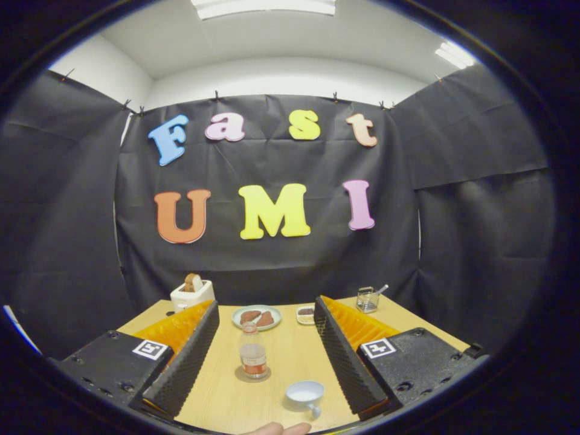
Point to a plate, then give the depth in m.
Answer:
(256,316), 0.671 m

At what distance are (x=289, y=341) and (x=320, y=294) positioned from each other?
43.1 centimetres

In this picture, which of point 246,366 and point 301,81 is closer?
point 246,366

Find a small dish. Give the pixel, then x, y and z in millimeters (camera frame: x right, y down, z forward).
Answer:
(306, 314), at (75, 443, 705)

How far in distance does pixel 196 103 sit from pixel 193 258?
1.080m

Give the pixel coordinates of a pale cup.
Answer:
(306, 394)

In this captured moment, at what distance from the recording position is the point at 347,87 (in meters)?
1.172

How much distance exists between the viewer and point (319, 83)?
114.4cm

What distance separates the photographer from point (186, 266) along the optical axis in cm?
83.5

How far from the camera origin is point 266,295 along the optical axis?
0.874 meters

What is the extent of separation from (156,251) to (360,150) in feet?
4.268

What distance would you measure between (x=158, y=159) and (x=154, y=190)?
20.8 centimetres

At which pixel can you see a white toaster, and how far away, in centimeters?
[192, 294], 58.9 centimeters

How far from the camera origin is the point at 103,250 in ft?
2.123

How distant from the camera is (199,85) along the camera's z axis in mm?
1024

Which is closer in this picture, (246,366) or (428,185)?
(246,366)

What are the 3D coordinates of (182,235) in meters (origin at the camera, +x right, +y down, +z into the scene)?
(-0.522, 0.100, 0.858)

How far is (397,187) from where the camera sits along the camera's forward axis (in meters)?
1.077

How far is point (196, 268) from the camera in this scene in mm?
841

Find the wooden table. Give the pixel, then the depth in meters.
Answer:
[284, 353], 0.446 meters

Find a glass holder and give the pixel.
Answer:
(367, 299)

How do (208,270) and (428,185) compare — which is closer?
(208,270)

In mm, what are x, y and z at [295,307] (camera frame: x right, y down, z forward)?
(32, 447, 778)
